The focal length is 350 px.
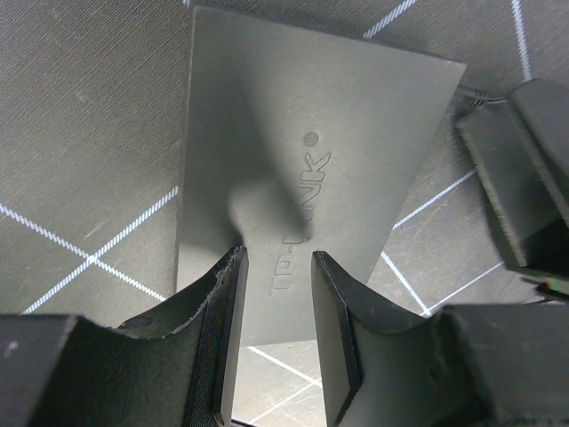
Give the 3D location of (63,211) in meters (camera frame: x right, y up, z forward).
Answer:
(-0.093, 0.002, 0.145)

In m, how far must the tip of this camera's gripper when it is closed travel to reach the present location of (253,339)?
0.065

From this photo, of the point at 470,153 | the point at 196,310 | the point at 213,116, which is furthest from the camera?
the point at 470,153

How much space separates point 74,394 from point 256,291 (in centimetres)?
13.5

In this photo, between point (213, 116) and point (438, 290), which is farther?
point (438, 290)

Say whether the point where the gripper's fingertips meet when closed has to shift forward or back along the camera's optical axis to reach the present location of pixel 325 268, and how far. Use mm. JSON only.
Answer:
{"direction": "back", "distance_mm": 30}

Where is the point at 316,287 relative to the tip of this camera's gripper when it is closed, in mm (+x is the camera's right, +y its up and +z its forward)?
(15, -8, -23)

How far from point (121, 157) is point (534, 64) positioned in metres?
0.195

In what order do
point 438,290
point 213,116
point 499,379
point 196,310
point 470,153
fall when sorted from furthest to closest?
1. point 438,290
2. point 470,153
3. point 213,116
4. point 196,310
5. point 499,379

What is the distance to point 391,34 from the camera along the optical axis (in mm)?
141

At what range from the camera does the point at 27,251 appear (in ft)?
0.497

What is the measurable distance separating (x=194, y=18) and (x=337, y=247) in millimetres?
110

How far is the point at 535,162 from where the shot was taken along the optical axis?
0.143 metres

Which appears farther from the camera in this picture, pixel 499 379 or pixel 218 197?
pixel 218 197

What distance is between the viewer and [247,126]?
120mm

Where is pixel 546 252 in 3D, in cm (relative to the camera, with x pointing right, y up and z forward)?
(12.2, -1.7, 16.2)

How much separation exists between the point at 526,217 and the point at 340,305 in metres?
0.130

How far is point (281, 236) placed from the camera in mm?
153

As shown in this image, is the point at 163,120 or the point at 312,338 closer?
the point at 163,120

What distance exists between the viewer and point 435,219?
212 mm

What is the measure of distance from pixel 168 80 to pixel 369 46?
0.237 feet

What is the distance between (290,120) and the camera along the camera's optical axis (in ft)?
0.400

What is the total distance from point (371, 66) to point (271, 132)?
0.041 m

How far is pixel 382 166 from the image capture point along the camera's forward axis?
144 mm

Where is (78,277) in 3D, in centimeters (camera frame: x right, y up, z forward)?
(-9.9, -3.0, 16.6)

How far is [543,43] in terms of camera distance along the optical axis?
162mm

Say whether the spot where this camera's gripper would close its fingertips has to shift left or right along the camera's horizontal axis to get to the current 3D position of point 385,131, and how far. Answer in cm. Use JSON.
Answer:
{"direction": "right", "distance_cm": 4.2}
